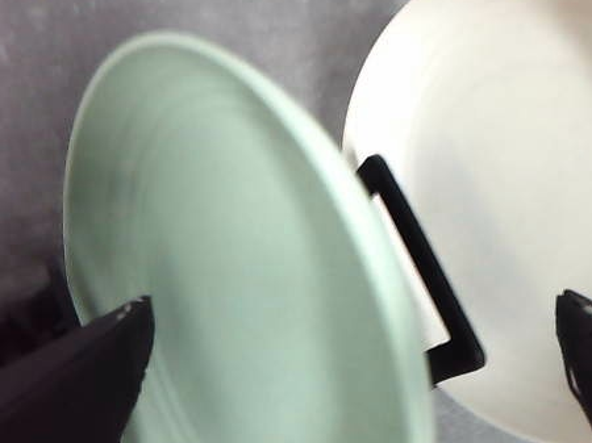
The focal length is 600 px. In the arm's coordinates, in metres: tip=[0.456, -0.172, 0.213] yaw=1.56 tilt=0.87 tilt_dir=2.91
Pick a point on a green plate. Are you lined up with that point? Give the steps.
Green plate: pixel (242, 299)
Where the gripper would land if it went straight down: (308, 387)
Offset right in the picture ≈ -0.020 m
Offset up in the picture ≈ 0.029 m
Picture right, in the arm's axes = (cos(yaw), sin(yaw)) = (cos(1.56), sin(1.56)) = (0.011, 1.000)
Picture up, in the arm's axes = (-sin(yaw), cos(yaw)) = (-1.000, 0.011)
Move = offset right × picture right + offset up × picture up = -0.020 × (0.011, 1.000) + 0.029 × (-1.000, 0.011) = (-0.029, -0.020) m
Goal = tip + move = (0.456, -0.172) + (-0.029, -0.020) = (0.427, -0.192) m
Length of the move = √((-0.029)² + (-0.020)²) = 0.035 m
Lined up (within 0.02 m)? 0.035 ≥ 0.02, so no
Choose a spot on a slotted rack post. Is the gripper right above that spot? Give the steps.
Slotted rack post: pixel (428, 271)
Where the gripper would land if it went straight down: (308, 387)
Offset right in the picture ≈ 0.063 m
Offset up in the picture ≈ 0.062 m
Picture right, in the arm's axes = (cos(yaw), sin(yaw)) = (cos(1.56), sin(1.56)) = (0.011, 1.000)
Picture up, in the arm's axes = (-sin(yaw), cos(yaw)) = (-1.000, 0.011)
Move = offset right × picture right + offset up × picture up = 0.063 × (0.011, 1.000) + 0.062 × (-1.000, 0.011) = (-0.061, 0.064) m
Goal = tip + move = (0.456, -0.172) + (-0.061, 0.064) = (0.395, -0.108) m
Length of the move = √((-0.061)² + 0.064²) = 0.088 m
Lined up (within 0.02 m)? 0.088 ≥ 0.02, so no
